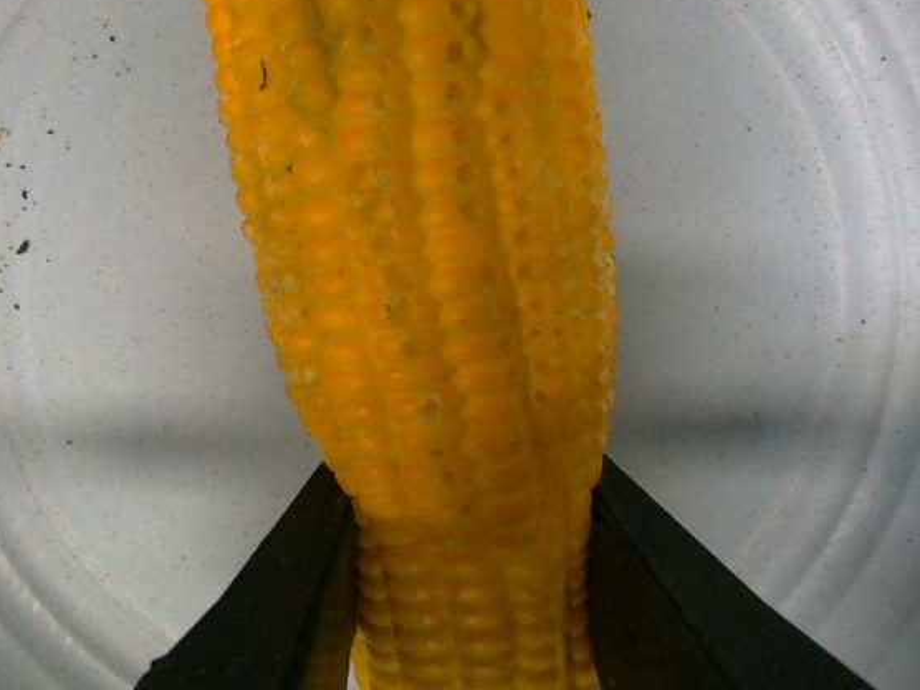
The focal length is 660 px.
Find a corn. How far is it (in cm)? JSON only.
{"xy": [407, 103], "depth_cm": 6.5}
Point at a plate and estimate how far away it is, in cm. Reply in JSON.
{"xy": [86, 445], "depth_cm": 11.8}
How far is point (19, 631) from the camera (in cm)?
11.8
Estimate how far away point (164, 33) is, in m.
0.110
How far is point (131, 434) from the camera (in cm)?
11.8
